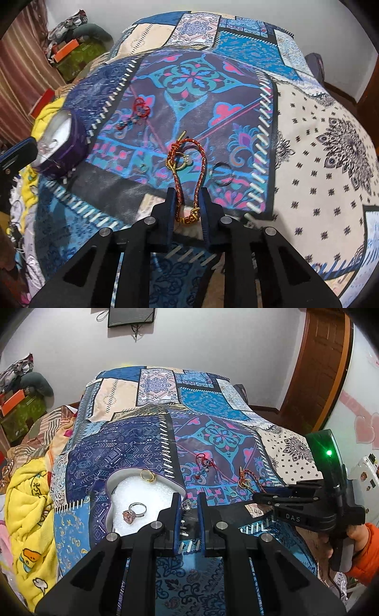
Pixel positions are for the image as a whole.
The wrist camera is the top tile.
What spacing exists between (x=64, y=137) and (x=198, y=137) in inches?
6.65

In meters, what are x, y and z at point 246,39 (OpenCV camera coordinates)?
(0.215, -0.407, 0.350)

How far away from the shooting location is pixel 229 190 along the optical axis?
0.397 ft

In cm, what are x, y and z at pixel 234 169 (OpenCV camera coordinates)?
(4.6, 1.2, 13.0)

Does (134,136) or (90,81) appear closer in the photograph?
(134,136)

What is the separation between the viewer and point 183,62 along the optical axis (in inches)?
6.95

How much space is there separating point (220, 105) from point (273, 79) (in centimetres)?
10.9

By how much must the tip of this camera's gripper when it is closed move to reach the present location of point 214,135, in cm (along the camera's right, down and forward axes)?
(2.8, -5.7, 1.2)

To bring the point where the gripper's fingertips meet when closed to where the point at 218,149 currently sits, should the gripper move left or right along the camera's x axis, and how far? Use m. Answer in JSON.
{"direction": "right", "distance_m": 0.031}

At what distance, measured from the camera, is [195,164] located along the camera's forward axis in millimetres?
136

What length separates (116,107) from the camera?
17.2cm

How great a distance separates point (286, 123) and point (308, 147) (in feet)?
0.122

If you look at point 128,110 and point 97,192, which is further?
point 128,110

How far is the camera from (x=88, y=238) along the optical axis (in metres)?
0.101

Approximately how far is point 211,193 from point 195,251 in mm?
51

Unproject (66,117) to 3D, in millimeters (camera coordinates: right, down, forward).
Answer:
(-183, -61, 165)

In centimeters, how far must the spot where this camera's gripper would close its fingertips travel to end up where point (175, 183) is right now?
1.6

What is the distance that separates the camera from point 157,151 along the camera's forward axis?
0.146 m

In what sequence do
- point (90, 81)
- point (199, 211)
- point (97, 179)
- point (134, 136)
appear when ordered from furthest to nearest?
point (90, 81) > point (134, 136) > point (97, 179) > point (199, 211)

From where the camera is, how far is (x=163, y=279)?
0.083 m

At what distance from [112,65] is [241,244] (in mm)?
309

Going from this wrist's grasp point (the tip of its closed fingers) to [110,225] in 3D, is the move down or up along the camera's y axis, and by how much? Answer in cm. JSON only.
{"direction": "down", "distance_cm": 2.6}

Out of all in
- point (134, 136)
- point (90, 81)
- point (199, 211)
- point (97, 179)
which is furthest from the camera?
point (90, 81)

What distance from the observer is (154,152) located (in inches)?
5.72

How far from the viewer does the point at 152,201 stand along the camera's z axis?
120mm

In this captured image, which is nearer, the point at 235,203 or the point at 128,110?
the point at 235,203

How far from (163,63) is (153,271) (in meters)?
0.245
